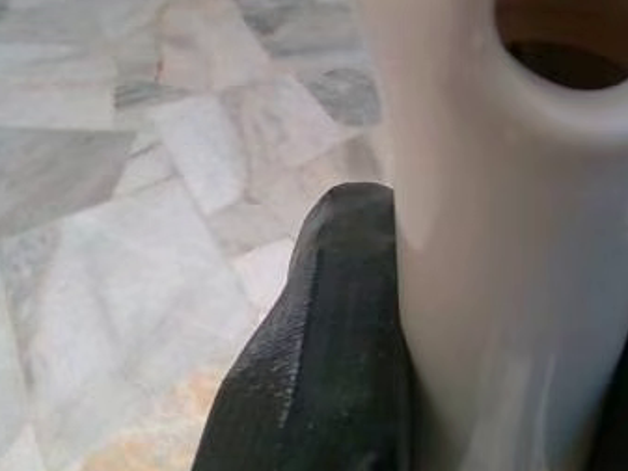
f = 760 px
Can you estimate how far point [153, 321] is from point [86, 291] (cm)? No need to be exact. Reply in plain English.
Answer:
Around 13 centimeters, point to point.
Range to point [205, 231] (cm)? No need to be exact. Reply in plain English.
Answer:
It's 127 centimeters away.
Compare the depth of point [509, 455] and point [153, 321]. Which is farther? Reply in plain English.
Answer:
Looks like point [153, 321].
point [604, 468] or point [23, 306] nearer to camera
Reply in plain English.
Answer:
Point [604, 468] sits closer.
